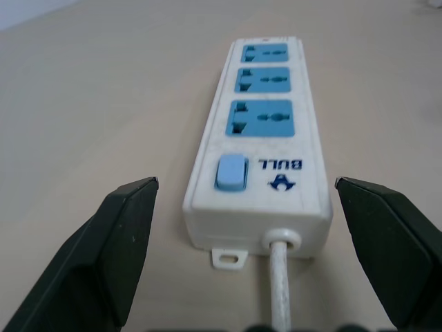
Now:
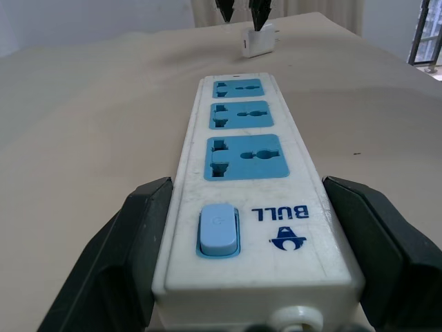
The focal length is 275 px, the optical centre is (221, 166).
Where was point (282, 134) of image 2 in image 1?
moved
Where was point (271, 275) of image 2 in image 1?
moved
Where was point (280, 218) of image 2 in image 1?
moved
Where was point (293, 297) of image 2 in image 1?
moved
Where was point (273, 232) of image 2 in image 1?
moved
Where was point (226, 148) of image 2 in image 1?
moved
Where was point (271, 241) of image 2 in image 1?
moved
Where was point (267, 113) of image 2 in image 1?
moved
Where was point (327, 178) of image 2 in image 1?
on the gripper
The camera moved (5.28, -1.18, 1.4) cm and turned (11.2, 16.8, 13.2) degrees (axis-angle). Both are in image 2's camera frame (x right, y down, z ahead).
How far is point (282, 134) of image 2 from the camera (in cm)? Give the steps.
Match in image 1: it moved, so can't triangulate
Depth ≈ 13.3 cm
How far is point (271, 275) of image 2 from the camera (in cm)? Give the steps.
Match in image 1: it moved, so can't triangulate
Depth ≈ 7.0 cm
